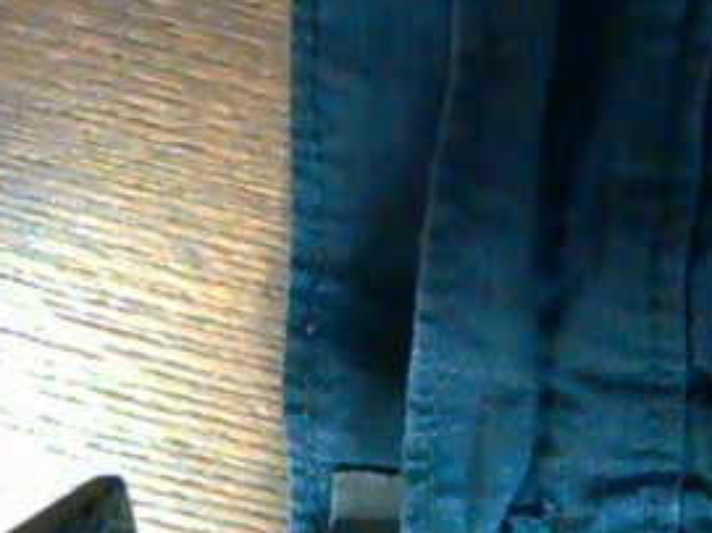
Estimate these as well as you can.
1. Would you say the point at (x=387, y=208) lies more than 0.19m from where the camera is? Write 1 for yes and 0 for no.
0
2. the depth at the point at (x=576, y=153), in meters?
0.098m
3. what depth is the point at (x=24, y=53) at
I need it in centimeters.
11.2cm
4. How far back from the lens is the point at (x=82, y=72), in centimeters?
11.1cm
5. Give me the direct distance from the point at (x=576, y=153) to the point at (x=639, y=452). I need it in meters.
0.040m
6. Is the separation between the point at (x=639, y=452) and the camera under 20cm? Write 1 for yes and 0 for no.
1
